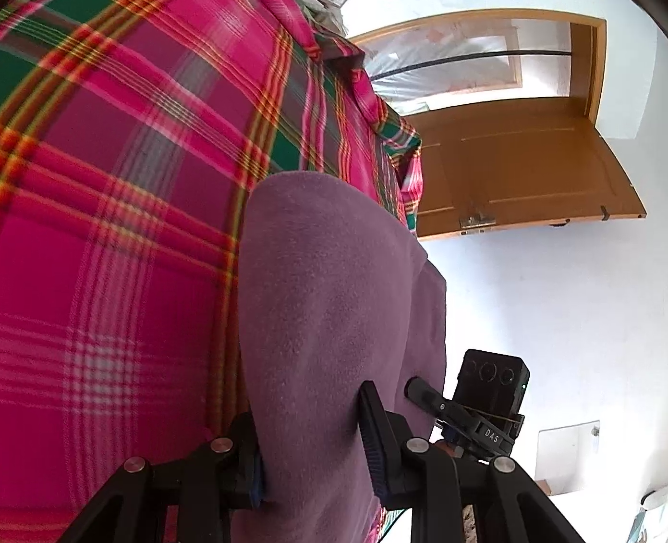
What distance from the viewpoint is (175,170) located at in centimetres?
11.2

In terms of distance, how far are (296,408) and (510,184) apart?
1.630 meters

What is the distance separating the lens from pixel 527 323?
4.329 feet

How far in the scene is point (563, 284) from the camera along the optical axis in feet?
4.155

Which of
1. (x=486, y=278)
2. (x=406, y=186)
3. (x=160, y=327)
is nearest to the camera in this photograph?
(x=160, y=327)

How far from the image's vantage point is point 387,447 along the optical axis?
0.077 m

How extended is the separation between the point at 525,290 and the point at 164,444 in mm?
1703

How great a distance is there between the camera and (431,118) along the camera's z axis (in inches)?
69.11

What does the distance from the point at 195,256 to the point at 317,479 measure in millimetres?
102

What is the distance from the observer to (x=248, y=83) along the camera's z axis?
172mm

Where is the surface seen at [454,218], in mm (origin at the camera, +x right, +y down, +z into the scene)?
(603, -276, 1384)

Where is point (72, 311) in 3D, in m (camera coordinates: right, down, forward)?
(-0.081, 0.009, 0.065)

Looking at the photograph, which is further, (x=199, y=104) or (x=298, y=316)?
(x=199, y=104)

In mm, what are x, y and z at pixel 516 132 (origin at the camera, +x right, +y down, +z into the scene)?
(1111, -887, 1412)

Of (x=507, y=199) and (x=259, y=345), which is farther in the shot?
(x=507, y=199)

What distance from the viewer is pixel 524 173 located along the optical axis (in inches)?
51.02

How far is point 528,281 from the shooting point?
4.507ft

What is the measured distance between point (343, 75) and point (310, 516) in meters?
0.508

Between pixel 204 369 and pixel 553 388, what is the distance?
5.570 feet

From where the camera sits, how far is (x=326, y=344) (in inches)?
4.04

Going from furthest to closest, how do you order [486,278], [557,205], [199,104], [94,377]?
[486,278] → [557,205] → [199,104] → [94,377]

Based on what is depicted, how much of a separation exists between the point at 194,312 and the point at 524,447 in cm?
173.1

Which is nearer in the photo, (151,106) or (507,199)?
(151,106)
